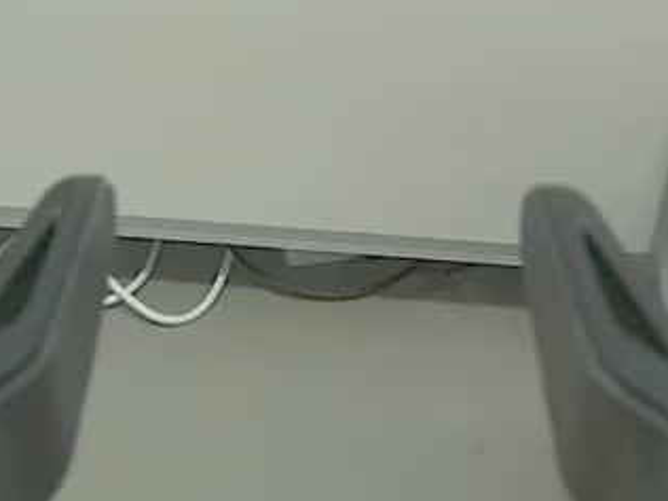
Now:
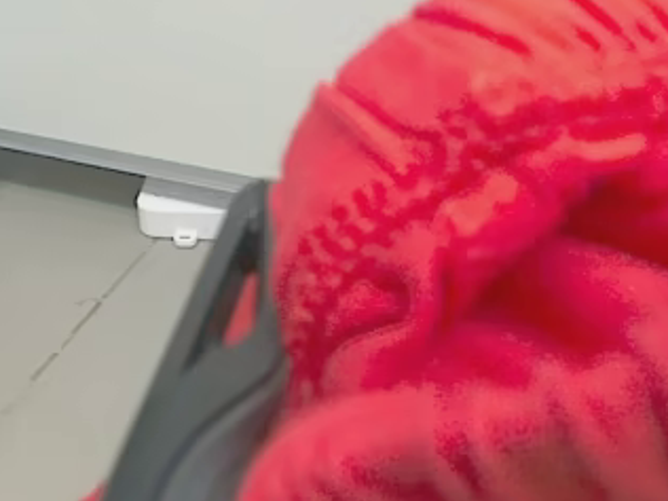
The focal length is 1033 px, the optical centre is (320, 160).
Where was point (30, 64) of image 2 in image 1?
out of view
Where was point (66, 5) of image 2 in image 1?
out of view
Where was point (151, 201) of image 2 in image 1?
out of view
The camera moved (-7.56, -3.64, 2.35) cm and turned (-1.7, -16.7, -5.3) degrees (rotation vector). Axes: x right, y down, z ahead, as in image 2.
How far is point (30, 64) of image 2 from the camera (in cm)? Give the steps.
In image 1: out of view, so can't triangulate
Depth by eye ≈ 88.2 cm
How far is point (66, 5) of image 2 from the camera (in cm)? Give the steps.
In image 1: out of view, so can't triangulate
Depth by eye ≈ 82.6 cm
